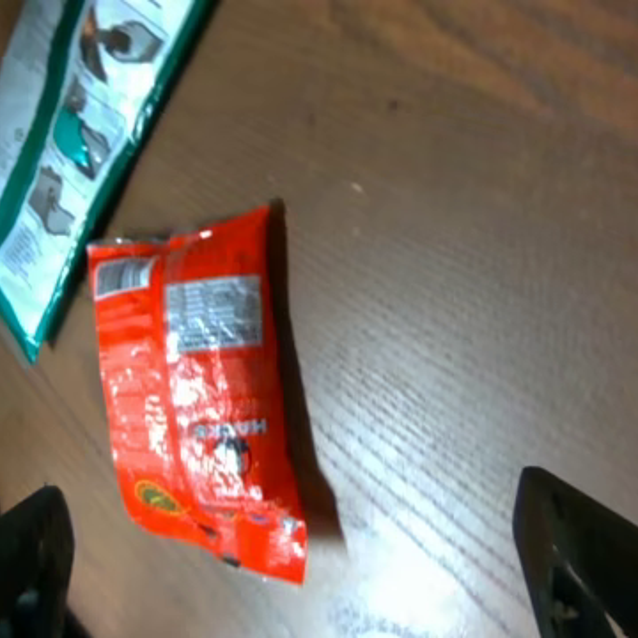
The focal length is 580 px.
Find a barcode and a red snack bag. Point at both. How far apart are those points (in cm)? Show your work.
Barcode: pixel (124, 273), depth ≈ 27.9 cm
Red snack bag: pixel (183, 291), depth ≈ 25.9 cm
Difference in the image plane ≈ 3.3 cm
Depth difference = 27.9 - 25.9 = 2.0 cm
Distance = √(difference in the image plane² + depth difference²) = √(3.3² + 2.0²) = 3.9 cm
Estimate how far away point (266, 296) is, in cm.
25.6
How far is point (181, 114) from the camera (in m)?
0.29
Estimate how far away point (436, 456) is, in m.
0.23
